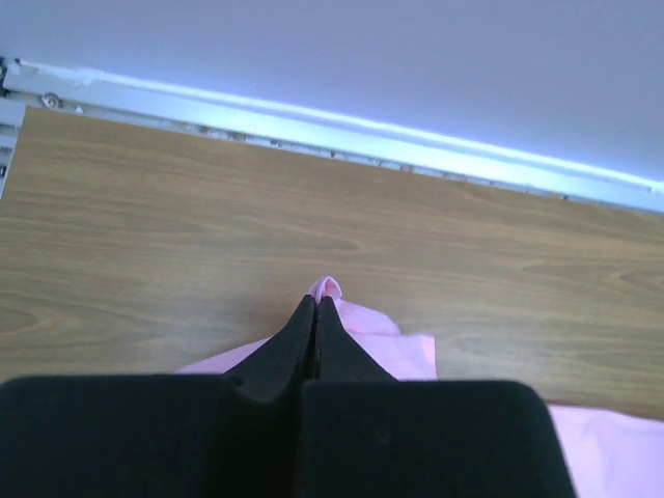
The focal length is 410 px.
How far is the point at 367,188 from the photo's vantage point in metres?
0.34

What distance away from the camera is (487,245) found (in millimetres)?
348

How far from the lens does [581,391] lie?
34.0 cm

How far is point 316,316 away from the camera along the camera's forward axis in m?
0.12

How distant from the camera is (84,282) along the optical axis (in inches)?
11.28

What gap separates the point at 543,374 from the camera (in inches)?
13.26

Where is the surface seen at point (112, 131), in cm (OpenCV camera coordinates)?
(-17.0, -9.4, 30.8)

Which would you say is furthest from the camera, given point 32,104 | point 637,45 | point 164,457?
point 32,104

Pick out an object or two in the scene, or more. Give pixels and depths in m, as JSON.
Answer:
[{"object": "metal rail", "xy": [342, 135], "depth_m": 0.343}]

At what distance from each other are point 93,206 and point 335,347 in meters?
0.27

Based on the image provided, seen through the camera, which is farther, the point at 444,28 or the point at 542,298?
the point at 542,298

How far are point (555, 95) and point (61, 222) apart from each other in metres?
0.36

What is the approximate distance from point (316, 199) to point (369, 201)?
0.144 ft

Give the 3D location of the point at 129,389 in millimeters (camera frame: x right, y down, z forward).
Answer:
(-17, 11, 33)

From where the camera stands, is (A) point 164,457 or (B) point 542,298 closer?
(A) point 164,457

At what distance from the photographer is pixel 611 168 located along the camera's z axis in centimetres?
37.6

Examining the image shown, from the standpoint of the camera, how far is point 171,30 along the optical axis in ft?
0.89

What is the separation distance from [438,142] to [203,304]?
237 millimetres
